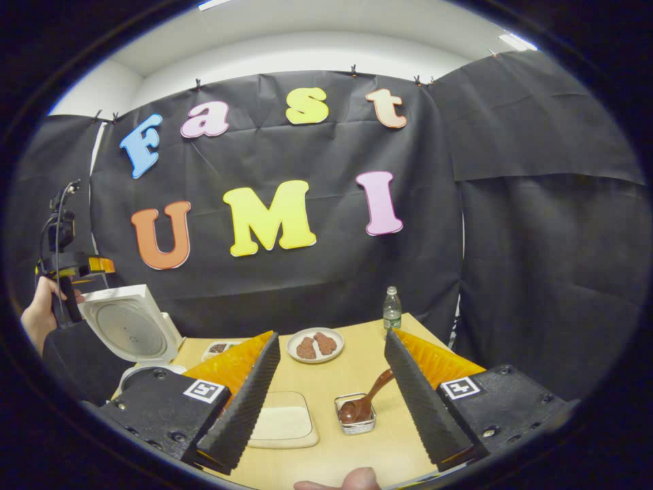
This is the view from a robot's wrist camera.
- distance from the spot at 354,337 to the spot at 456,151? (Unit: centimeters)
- roughly 112.4 centimeters
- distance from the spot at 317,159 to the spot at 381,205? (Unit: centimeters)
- roughly 36.0 centimeters
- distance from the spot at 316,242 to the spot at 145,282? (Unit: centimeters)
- roughly 84.5 centimeters
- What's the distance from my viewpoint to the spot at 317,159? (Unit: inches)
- roughly 34.4 inches
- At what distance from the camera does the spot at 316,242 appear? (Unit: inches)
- roughly 35.2 inches
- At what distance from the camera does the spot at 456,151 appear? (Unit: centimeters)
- roughly 88.3 centimeters
